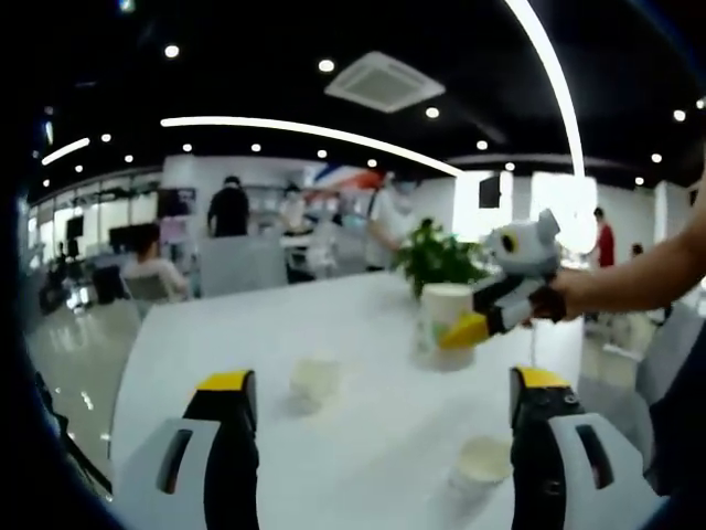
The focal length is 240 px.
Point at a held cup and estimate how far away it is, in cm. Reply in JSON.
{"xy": [444, 315], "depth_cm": 22.3}
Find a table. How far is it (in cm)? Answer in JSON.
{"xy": [210, 331], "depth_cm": 59.0}
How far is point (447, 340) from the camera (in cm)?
21.4
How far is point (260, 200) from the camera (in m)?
4.375
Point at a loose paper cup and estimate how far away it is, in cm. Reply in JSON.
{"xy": [314, 381], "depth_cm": 35.1}
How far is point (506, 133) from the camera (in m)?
3.055
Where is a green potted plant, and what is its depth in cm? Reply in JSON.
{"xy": [436, 254], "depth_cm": 77.6}
